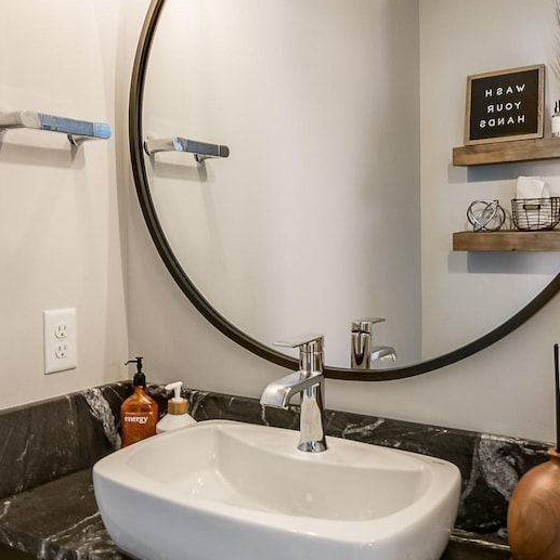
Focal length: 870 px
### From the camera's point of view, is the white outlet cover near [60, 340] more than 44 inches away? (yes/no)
Yes

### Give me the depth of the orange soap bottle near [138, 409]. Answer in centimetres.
Roughly 160.1 centimetres.

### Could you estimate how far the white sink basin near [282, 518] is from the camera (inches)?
I'd estimate 41.7 inches.

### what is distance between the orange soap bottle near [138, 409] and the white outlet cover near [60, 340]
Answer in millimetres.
About 190 millimetres.

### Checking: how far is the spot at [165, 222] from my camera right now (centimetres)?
The spot at [165, 222] sits about 166.6 centimetres away.

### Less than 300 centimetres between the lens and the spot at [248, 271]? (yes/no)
Yes

